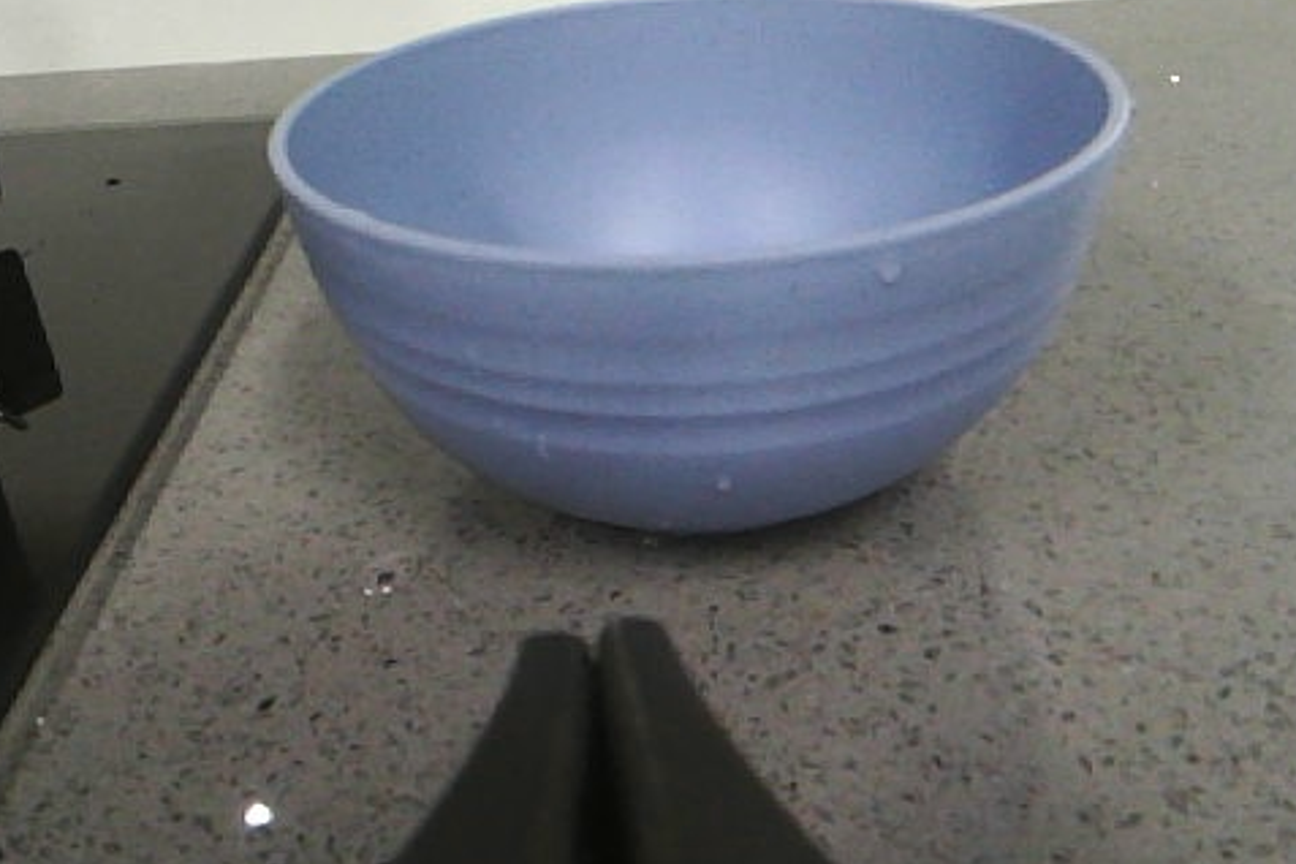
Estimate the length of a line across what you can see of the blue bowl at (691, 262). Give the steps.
Real size ≈ 12.6 cm
Edges: (311, 260), (1080, 260)
Apparent size = 1080 − 311 = 769 px
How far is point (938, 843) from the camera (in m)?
0.182
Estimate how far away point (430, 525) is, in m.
0.256
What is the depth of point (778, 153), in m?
0.314
